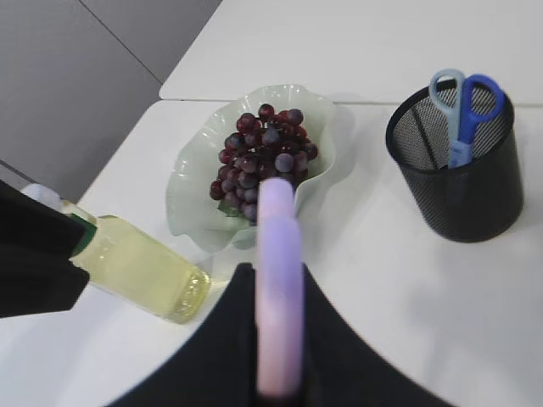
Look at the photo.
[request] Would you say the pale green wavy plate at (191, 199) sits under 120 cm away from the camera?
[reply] yes
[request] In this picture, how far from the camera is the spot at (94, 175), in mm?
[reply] 1068 mm
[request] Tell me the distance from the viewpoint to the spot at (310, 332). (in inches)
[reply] 3.2 in
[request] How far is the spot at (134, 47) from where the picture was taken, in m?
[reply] 1.109 m
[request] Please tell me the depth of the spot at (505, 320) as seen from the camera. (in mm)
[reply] 296 mm
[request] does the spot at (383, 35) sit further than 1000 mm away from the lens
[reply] no
